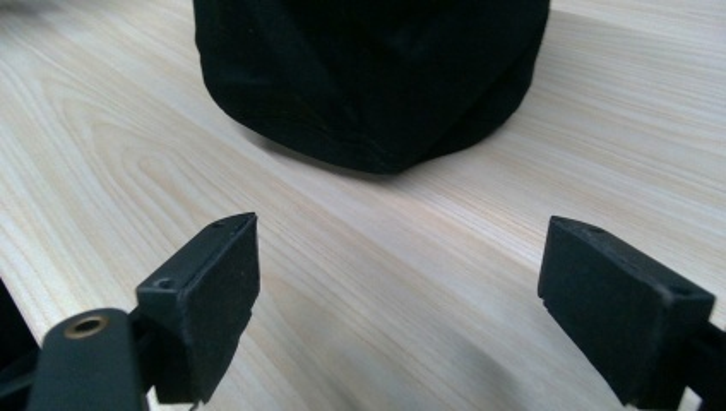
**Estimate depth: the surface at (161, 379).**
approx. 6.4cm

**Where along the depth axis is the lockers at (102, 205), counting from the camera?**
not in this picture

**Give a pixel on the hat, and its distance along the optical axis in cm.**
(368, 77), 13.4cm

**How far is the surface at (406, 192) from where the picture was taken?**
approx. 16.7cm

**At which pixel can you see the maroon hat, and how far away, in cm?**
no maroon hat in this image

